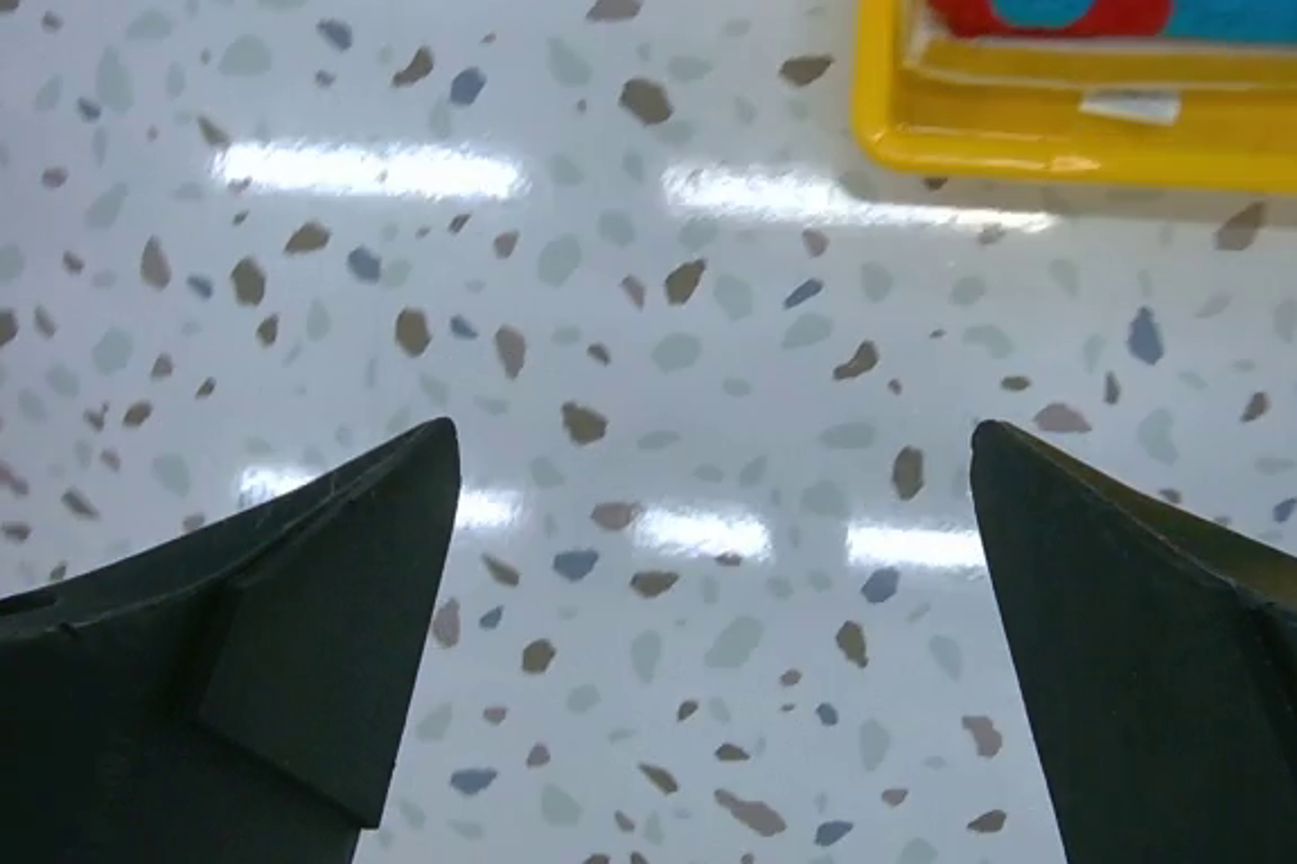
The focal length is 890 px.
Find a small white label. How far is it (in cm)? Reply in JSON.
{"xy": [1142, 107], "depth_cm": 31.4}
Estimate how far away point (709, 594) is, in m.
0.35
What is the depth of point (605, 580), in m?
0.35
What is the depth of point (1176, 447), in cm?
33.6
